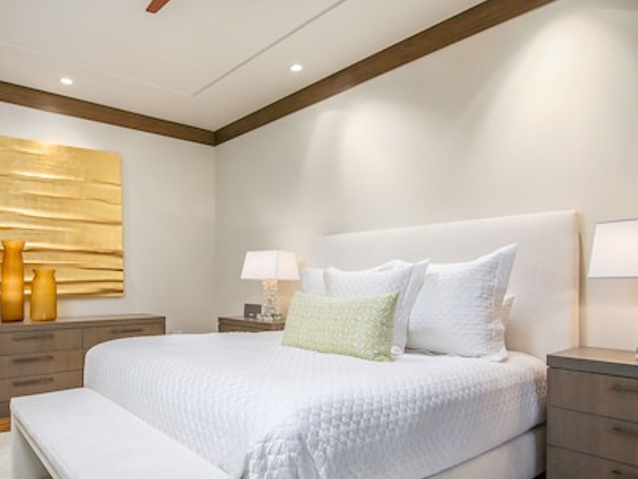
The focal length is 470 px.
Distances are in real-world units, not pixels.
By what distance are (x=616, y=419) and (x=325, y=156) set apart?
2.63m

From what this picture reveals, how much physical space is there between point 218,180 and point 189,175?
0.32 metres

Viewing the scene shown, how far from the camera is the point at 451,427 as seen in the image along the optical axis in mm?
1756

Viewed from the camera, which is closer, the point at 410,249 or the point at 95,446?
the point at 95,446

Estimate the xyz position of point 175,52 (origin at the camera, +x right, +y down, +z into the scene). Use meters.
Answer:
(-1.03, -1.32, 3.35)

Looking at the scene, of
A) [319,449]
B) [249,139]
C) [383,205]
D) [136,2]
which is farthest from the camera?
[249,139]

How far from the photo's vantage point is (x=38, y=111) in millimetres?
3790

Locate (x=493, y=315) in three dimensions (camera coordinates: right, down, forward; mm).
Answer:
(843, 386, 2460)

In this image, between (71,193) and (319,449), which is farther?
(71,193)

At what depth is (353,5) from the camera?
2.93 m

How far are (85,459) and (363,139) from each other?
9.55 feet

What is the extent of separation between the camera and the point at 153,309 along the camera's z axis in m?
4.43

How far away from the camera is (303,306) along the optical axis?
251 cm

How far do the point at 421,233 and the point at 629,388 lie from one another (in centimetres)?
143

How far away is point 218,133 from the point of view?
16.6ft

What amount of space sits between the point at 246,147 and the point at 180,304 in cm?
173

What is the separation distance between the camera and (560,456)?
208 cm

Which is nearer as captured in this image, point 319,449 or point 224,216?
point 319,449

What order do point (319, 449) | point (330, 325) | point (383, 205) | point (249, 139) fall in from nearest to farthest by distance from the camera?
point (319, 449) < point (330, 325) < point (383, 205) < point (249, 139)

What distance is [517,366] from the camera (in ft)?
7.38

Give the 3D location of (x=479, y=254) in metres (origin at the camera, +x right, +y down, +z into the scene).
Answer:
(0.89, 0.10, 2.84)

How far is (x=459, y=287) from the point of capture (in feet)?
8.18

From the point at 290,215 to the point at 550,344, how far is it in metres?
2.29
